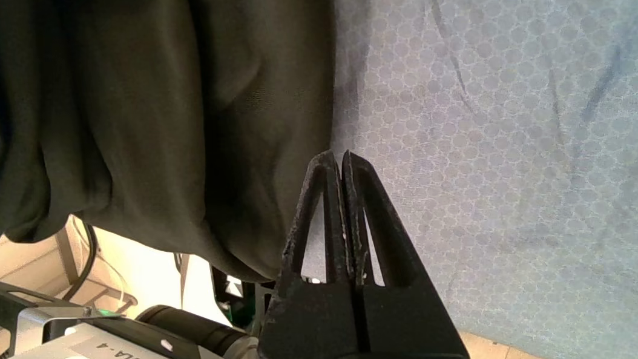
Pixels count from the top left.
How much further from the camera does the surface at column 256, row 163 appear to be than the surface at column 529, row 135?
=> Approximately 4.5 cm
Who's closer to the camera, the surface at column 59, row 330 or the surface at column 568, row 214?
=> The surface at column 568, row 214
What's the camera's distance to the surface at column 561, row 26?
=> Approximately 17.0 cm
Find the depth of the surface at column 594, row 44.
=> Approximately 16.9 cm
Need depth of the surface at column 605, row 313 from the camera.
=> Approximately 21.5 cm
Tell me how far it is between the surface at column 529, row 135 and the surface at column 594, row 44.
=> Approximately 4.6 cm
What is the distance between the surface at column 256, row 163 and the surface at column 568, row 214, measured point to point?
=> Approximately 17.0 cm
